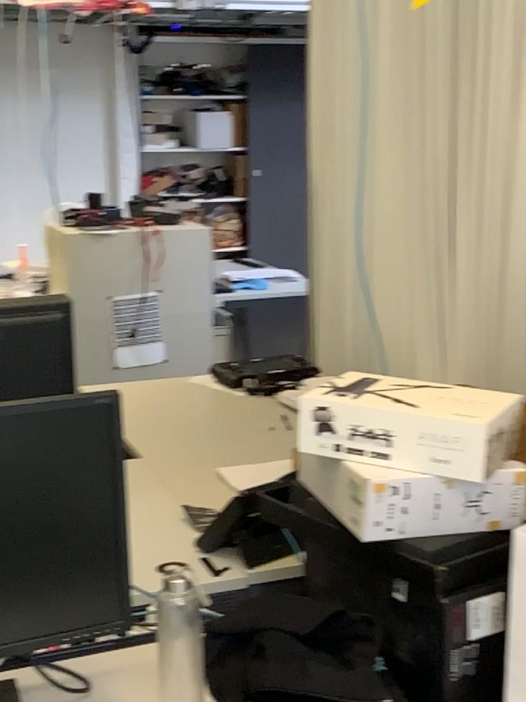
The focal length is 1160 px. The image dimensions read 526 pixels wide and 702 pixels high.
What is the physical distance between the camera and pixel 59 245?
4.63 m

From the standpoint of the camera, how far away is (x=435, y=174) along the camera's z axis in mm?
3332

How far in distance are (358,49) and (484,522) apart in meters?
2.32

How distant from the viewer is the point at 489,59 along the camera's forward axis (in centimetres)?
296

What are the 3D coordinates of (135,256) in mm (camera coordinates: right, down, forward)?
(-515, -384, 4690)

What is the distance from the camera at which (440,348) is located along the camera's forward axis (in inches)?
134

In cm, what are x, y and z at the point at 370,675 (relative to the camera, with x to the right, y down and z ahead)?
(15, 46, 164)

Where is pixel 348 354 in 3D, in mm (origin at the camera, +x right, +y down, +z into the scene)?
(289, 11, 3936)

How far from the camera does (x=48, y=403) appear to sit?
1719mm

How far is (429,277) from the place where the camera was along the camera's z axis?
11.3 feet

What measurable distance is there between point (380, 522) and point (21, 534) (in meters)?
0.52

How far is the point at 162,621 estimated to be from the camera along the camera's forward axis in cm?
207

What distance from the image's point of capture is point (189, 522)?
2.54 m

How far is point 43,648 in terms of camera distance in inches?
67.2
